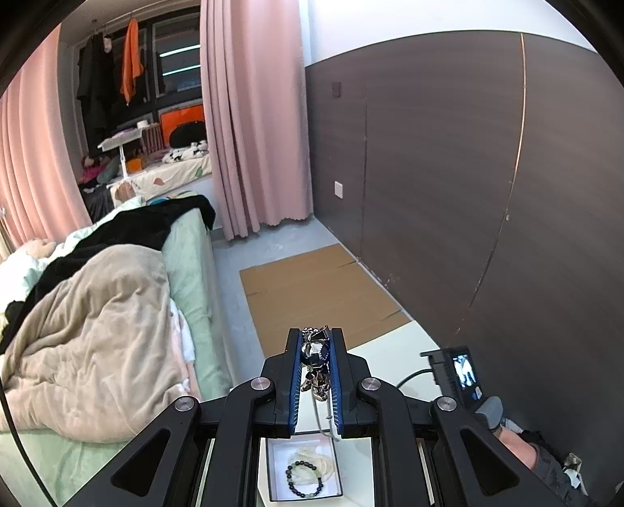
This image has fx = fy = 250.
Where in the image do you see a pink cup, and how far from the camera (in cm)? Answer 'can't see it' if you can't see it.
can't see it
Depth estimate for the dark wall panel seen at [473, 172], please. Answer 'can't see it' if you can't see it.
62 centimeters
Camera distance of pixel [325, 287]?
132 centimeters
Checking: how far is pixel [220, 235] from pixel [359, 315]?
117 centimeters
